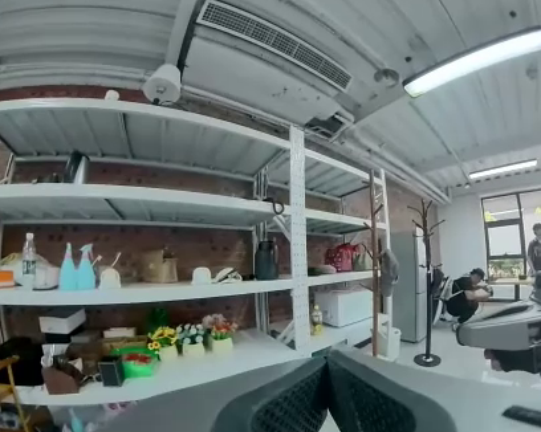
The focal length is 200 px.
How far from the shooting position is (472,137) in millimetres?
2059

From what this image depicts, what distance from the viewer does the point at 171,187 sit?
1.531 m

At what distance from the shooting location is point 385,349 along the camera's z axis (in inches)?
53.32

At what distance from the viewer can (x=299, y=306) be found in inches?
41.35

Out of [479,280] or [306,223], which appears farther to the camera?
[479,280]

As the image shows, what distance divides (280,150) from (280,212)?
486 millimetres

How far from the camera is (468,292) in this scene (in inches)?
70.49

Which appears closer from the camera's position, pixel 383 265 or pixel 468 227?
pixel 383 265

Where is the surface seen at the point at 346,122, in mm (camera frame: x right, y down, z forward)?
(734, -1001, 1958)

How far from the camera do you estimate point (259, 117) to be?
74.79 inches

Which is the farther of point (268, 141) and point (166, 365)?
point (268, 141)

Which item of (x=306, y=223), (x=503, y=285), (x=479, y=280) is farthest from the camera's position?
(x=503, y=285)

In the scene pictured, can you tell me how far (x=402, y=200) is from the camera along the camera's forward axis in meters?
3.193

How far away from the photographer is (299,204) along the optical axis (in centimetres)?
120.7

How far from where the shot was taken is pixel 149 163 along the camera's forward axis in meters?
1.444

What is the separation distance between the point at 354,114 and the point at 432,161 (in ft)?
6.835

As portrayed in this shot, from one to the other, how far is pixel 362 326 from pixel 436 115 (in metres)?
2.684

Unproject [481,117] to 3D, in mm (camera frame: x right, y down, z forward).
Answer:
(2537, -1494, 1644)

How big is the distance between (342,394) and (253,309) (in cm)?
169.4

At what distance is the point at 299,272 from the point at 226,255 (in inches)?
28.31

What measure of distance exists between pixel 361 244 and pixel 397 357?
1.236 meters

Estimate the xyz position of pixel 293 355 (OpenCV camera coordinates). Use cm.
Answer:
(9.5, 78.3, 95.7)

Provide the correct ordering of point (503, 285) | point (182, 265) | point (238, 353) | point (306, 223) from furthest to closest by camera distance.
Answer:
point (503, 285) > point (306, 223) > point (182, 265) > point (238, 353)
